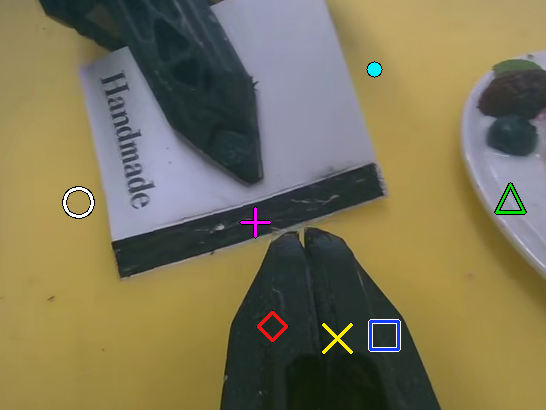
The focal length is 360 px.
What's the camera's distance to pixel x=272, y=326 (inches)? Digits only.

2.5

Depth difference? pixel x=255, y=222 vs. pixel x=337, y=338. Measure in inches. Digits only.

1.9

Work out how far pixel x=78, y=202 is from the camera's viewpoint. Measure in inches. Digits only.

4.5

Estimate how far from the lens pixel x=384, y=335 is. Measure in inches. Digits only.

2.5

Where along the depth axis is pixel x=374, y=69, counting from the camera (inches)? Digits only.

6.0

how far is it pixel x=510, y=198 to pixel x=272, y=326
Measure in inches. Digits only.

3.3

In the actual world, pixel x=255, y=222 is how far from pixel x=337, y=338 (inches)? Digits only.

2.1

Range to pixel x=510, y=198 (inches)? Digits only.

4.2

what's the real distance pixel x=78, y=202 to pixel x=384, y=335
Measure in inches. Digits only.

3.8

